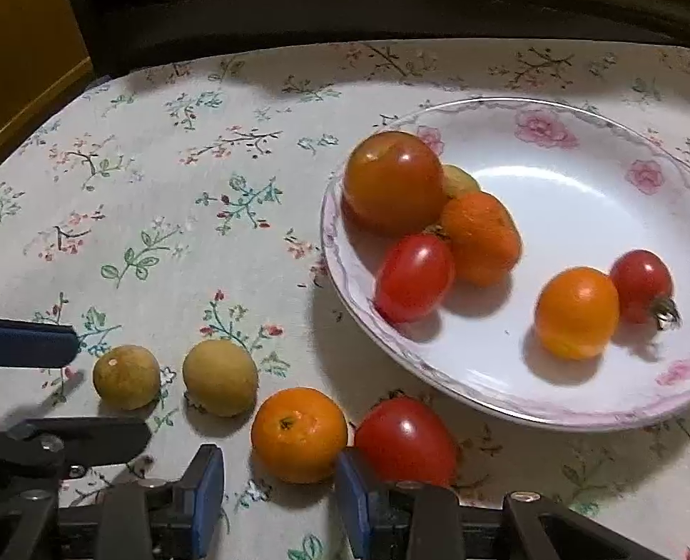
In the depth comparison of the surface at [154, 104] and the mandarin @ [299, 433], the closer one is the mandarin @ [299, 433].
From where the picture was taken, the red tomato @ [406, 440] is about 156 mm away.
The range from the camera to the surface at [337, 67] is 365 mm.
